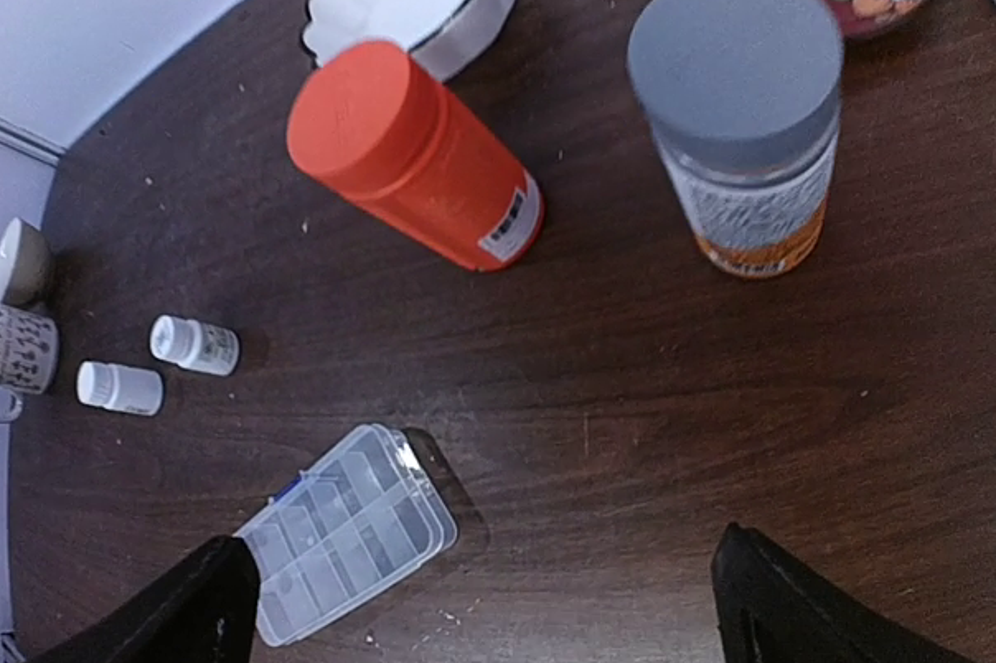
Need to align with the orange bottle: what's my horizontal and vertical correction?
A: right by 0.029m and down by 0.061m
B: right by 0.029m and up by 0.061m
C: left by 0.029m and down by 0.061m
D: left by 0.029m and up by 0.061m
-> D
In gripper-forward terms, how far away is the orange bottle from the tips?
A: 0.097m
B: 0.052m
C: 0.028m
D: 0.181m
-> A
